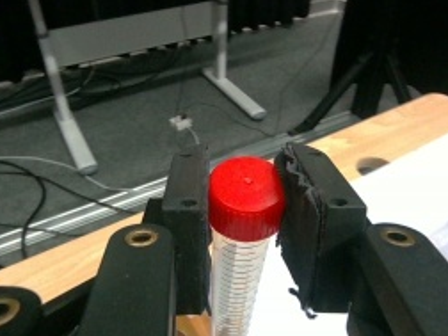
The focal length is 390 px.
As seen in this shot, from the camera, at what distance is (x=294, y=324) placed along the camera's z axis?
1.008 feet

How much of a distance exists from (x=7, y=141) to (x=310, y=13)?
82.06 inches

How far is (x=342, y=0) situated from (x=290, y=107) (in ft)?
4.78

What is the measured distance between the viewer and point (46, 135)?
1559 mm

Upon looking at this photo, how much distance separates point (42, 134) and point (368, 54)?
1.34 m

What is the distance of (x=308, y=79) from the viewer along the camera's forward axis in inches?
77.46

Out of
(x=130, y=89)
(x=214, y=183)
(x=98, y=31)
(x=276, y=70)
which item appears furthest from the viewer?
(x=276, y=70)

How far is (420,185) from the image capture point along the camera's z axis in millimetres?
438

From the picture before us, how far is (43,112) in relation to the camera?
1692 mm

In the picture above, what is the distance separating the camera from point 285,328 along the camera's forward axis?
0.999ft

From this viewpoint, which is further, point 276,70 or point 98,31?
point 276,70

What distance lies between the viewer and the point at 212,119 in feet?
5.43

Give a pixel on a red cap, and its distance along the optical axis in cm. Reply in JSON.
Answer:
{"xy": [246, 200], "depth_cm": 8.9}

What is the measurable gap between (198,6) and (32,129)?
2.885 feet

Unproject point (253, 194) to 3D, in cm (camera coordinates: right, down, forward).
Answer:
(0.7, 0.6, 9.0)

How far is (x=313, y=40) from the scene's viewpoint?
2377 mm

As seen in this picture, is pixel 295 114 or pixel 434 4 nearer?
pixel 434 4

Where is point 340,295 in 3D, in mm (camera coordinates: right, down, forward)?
(24, 26, 80)
